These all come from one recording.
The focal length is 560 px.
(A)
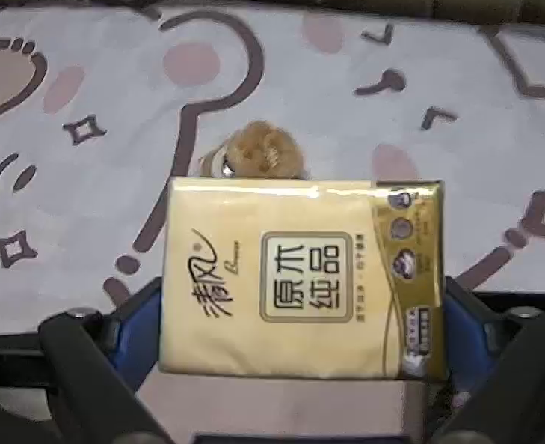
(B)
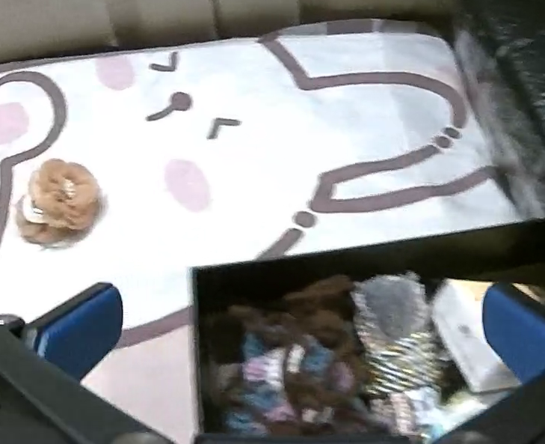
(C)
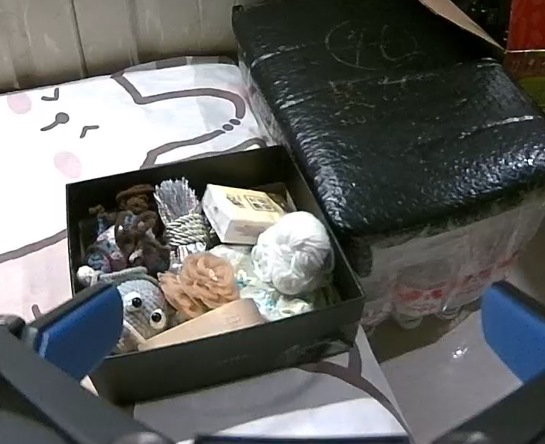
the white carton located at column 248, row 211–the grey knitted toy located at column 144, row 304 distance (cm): 11.6
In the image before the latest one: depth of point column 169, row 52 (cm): 43.9
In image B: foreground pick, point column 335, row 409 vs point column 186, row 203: point column 335, row 409
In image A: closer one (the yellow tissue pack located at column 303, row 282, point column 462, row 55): yellow tissue pack located at column 303, row 282
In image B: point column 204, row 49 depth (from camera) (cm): 43.6
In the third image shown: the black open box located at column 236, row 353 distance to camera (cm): 37.7
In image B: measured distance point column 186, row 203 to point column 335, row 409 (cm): 18.1
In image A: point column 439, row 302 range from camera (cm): 12.6
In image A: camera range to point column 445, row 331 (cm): 12.4
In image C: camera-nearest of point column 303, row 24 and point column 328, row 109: point column 328, row 109
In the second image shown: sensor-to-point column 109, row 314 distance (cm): 12.2
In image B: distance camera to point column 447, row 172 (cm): 36.3
